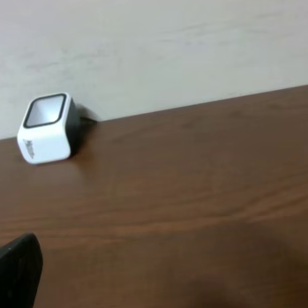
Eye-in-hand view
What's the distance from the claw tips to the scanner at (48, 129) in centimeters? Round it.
The scanner at (48, 129) is 45 cm away.
